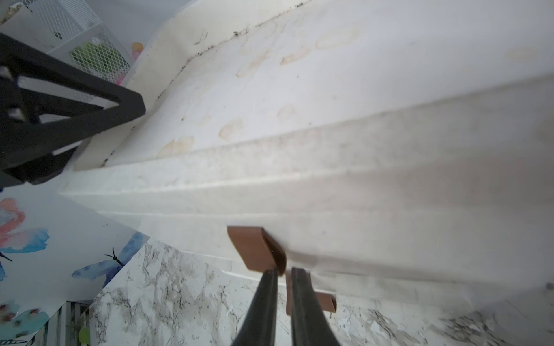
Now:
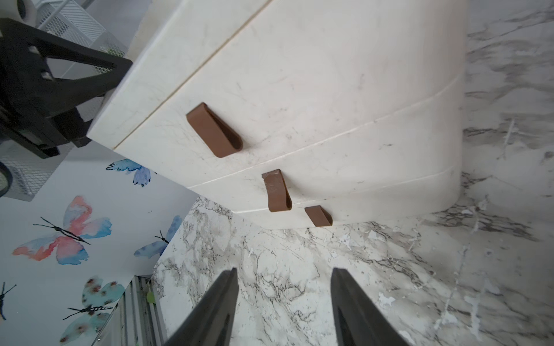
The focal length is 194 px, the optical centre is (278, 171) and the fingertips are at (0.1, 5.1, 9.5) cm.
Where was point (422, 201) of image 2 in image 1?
[434, 306]
